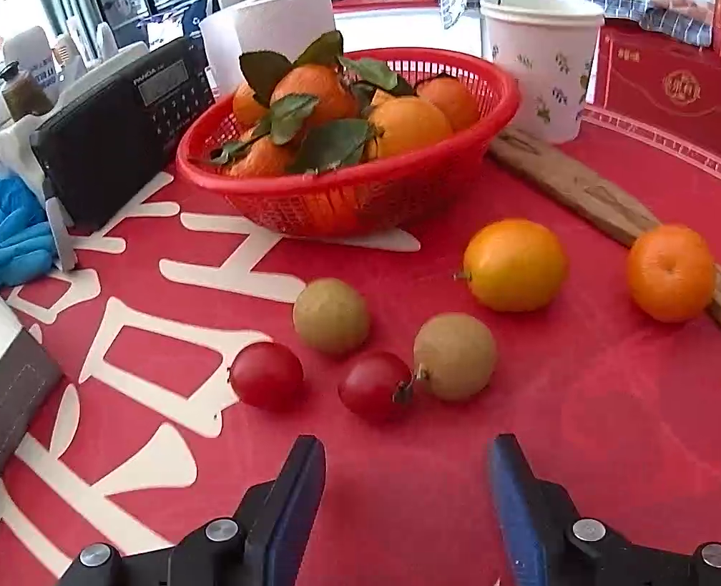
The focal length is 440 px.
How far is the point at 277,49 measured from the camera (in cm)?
27.7

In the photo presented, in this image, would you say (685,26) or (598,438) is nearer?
(598,438)

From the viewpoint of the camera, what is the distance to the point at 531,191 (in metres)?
0.202

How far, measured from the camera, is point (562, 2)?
206 millimetres

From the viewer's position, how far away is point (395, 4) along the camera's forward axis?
1.279 m

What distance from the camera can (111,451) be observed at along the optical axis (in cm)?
14.5

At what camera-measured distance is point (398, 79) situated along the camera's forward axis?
168 mm

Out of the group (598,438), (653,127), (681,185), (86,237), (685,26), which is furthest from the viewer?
(685,26)

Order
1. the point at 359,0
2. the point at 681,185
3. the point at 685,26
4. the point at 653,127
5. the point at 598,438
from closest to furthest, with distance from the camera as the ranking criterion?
the point at 598,438, the point at 681,185, the point at 653,127, the point at 685,26, the point at 359,0

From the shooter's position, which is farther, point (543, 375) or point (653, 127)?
point (653, 127)

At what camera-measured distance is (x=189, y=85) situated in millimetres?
304

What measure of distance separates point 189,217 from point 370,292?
136mm

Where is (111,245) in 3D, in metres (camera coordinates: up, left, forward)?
(0.033, 0.160, 0.250)

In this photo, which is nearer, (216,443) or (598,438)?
(598,438)

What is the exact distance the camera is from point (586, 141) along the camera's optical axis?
23.1 cm

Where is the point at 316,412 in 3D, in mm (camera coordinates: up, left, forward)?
(-39, 15, 141)

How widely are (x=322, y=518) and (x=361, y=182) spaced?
0.106 m

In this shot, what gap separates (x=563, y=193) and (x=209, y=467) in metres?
0.186

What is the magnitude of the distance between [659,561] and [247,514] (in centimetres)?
8.5

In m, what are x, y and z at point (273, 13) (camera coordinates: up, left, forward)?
(0.195, 0.065, 0.259)

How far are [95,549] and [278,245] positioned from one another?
160 millimetres

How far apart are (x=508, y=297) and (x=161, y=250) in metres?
0.186

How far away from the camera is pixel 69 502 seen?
0.132m
